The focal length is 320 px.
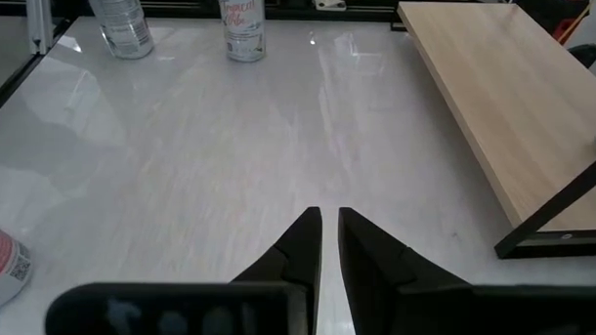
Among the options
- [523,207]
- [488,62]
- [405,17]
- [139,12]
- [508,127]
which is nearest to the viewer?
[523,207]

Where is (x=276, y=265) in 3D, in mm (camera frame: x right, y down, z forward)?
(-5, 20, 65)

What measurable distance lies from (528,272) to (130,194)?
363 mm

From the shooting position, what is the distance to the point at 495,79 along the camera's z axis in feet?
1.188

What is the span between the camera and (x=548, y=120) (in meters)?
0.318

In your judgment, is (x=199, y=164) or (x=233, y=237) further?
(x=199, y=164)

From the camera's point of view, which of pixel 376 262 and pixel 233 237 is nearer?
pixel 376 262

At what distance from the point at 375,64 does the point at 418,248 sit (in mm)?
286

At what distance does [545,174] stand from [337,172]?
0.184 m

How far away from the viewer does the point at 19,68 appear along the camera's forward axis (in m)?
0.424

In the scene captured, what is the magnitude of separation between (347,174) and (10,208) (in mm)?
315

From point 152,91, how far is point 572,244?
473 mm

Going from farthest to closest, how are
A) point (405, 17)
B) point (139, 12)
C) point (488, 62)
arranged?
point (405, 17), point (139, 12), point (488, 62)

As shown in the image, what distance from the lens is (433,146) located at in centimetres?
35.5

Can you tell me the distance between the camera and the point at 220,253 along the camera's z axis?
0.876 feet

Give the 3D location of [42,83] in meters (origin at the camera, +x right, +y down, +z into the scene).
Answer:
(-0.329, -0.108, 0.406)

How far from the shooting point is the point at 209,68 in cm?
43.6

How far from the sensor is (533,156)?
28.5 cm

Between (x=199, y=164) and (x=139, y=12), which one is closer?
(x=199, y=164)

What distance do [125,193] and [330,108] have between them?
9.59 inches

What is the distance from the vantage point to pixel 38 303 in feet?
0.771

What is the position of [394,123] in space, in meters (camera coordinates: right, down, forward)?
(0.115, -0.053, 0.378)

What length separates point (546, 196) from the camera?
25.6 centimetres
